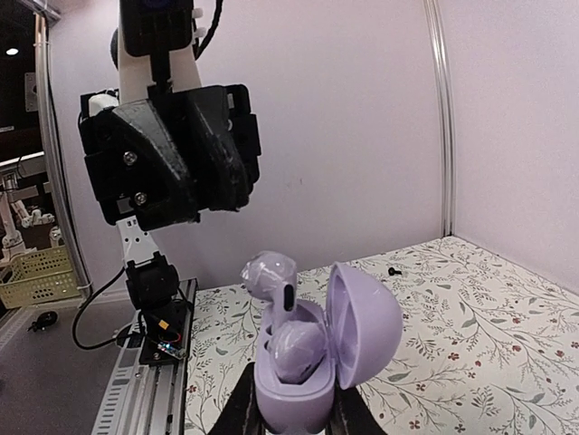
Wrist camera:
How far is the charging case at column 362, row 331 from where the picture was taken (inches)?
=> 2.8
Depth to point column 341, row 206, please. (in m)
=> 0.773
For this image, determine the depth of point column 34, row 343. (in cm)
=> 45.4
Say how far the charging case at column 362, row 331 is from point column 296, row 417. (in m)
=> 0.026
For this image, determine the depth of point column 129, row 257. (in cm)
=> 44.3
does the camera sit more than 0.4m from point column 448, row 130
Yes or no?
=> yes
